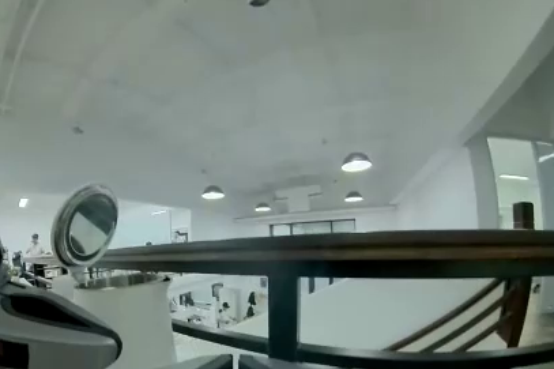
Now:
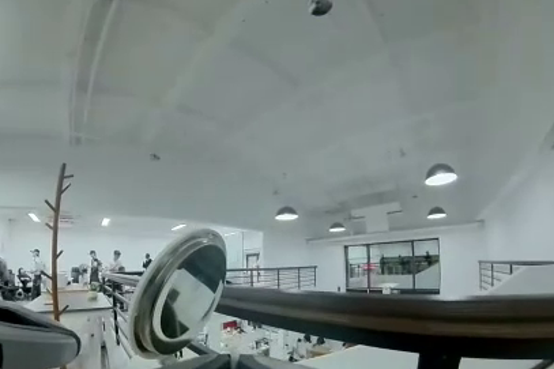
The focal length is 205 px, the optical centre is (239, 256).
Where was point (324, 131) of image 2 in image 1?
[253, 115]
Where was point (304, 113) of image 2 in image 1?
[234, 96]
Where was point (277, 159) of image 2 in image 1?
[205, 139]
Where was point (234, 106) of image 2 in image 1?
[165, 83]
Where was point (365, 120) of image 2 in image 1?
[292, 108]
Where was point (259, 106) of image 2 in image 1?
[190, 85]
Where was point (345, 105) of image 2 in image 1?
[274, 92]
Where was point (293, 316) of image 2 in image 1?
[182, 260]
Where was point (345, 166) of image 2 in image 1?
[271, 150]
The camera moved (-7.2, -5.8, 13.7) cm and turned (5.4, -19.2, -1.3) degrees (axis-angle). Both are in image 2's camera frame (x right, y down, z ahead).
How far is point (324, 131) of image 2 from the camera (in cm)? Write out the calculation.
In image 1: (253, 115)
Lens distortion: too large to triangulate
Depth ≈ 320.3 cm
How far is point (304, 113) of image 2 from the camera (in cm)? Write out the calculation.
In image 1: (234, 96)
Lens distortion: too large to triangulate
Depth ≈ 287.2 cm
